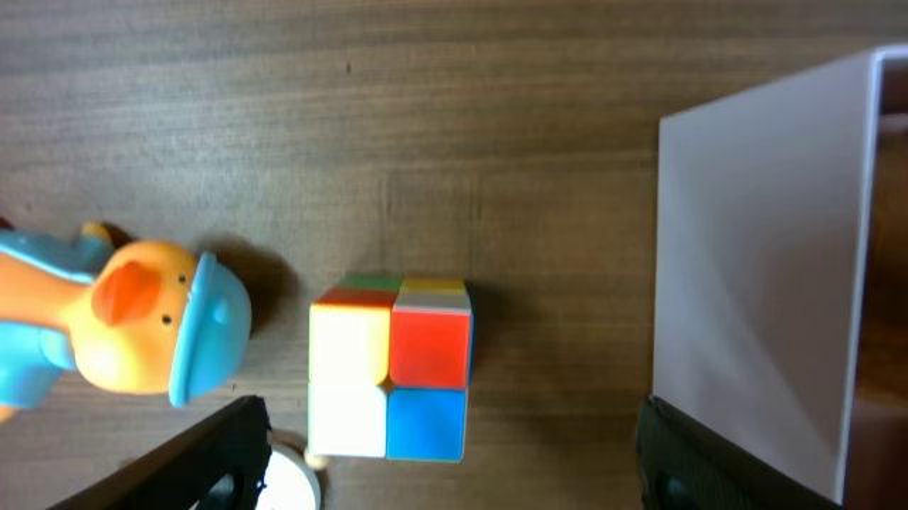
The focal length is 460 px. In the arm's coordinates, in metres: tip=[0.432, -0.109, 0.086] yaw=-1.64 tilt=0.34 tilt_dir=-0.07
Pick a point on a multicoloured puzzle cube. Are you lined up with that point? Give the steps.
Multicoloured puzzle cube: pixel (389, 323)
Going straight down, the gripper lands at: (452, 348)
Error right in the picture ≈ -0.020 m
Error up in the picture ≈ 0.008 m
Picture right, in the arm's axes = (cos(yaw), sin(yaw)) = (cos(-1.64), sin(-1.64)) = (-0.069, -0.998)
Picture up, in the arm's axes = (-sin(yaw), cos(yaw)) = (0.998, -0.069)
Move = error right * picture right + error up * picture up = -0.020 * (-0.069, -0.998) + 0.008 * (0.998, -0.069) = (0.009, 0.019) m
New position = tip + move = (0.432, -0.109) + (0.009, 0.019) = (0.441, -0.090) m
Length of the move = sqrt(0.009^2 + 0.019^2) = 0.021 m
Lined up (within 0.02 m)? 0.021 >= 0.02, so no
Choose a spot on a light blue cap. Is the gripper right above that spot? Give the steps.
Light blue cap: pixel (213, 337)
Going straight down, the gripper lands at: (452, 348)
Error right in the picture ≈ -0.080 m
Error up in the picture ≈ -0.002 m
Picture right, in the arm's axes = (cos(yaw), sin(yaw)) = (cos(-1.64), sin(-1.64)) = (-0.069, -0.998)
Picture up, in the arm's axes = (-sin(yaw), cos(yaw)) = (0.998, -0.069)
Move = error right * picture right + error up * picture up = -0.080 * (-0.069, -0.998) + (-0.002) * (0.998, -0.069) = (0.004, 0.080) m
New position = tip + move = (0.432, -0.109) + (0.004, 0.080) = (0.436, -0.029) m
Length of the move = sqrt(0.004^2 + 0.080^2) = 0.080 m
Lined up (within 0.02 m)? 0.080 >= 0.02, so no
